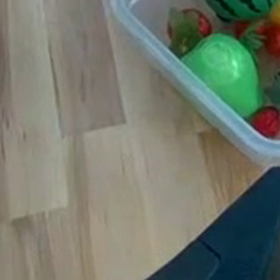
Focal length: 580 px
Q1. Check whether the distance from the camera to the surface at 248,257 exceeds 12cm.
(1) Yes
(2) No
A1. 2

Q2. So how far away from us is the surface at 227,176 in this picture?
(1) 38.5cm
(2) 18.2cm
(3) 81.5cm
(4) 172.7cm
A2. 1

Q3. Guess how far the surface at 124,165 is from the lens.
(1) 27.6cm
(2) 39.7cm
(3) 19.2cm
A3. 2

Q4. Report the depth value at the surface at 38,183.
(1) 39.7cm
(2) 23.5cm
A4. 1

Q5. Determine the distance from the surface at 15,226 to the surface at 169,180.
(1) 9.7cm
(2) 14.6cm
A5. 1

